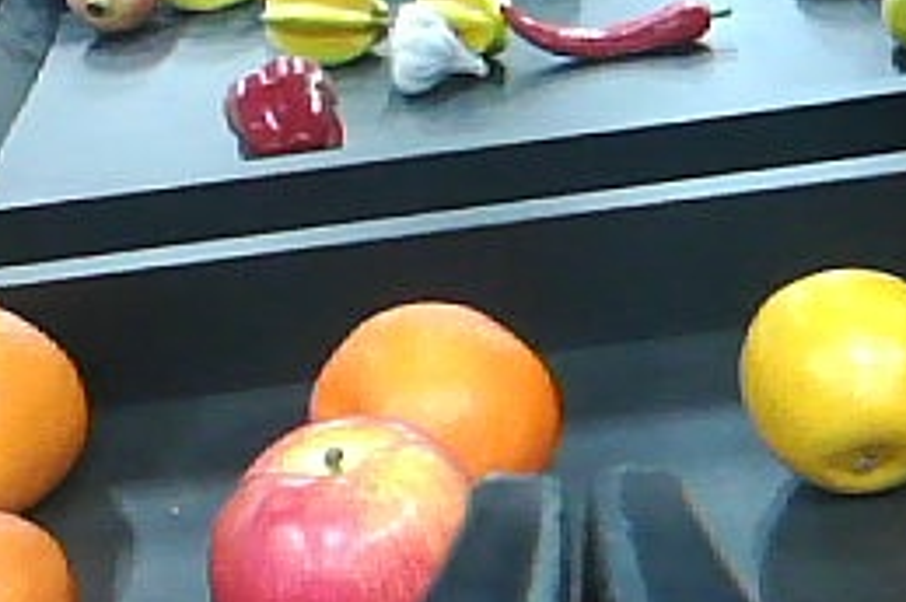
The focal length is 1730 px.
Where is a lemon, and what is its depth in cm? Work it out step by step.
Pixel: (855, 365)
Edges: (805, 279), (905, 479)
Span in pixels = sqrt((905 - 805)^2 + (479 - 279)^2) = 224 px
Real span ≈ 8.3 cm
Depth = focal length * real span / span in pixels = 1730 * 8.3 / 224 = 64.1 cm
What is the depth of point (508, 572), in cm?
9.9
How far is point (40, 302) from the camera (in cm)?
80.9
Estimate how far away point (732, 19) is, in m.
1.30
